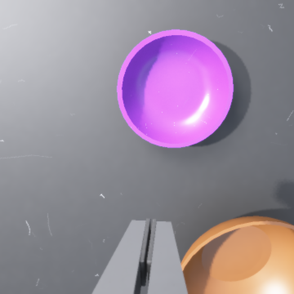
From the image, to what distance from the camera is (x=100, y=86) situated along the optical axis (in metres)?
0.194

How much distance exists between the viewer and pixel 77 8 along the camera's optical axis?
0.176 metres

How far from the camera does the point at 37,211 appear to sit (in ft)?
0.759

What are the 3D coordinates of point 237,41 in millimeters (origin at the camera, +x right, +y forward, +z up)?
(65, 182, 76)

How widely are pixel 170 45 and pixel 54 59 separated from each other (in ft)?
0.265

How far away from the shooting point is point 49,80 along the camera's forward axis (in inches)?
7.58

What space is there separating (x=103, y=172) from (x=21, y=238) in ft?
0.319

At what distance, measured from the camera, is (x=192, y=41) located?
16.7 centimetres

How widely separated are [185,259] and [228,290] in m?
0.094

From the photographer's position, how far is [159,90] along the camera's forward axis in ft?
0.626

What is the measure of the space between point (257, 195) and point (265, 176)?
2.0cm

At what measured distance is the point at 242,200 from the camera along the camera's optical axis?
230mm

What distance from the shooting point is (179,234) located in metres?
0.242

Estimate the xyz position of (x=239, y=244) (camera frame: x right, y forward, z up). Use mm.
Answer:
(89, 243, -93)

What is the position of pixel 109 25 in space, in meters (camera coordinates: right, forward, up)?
(-0.024, 0.179, 0.082)

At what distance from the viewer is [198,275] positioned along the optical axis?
0.816 feet
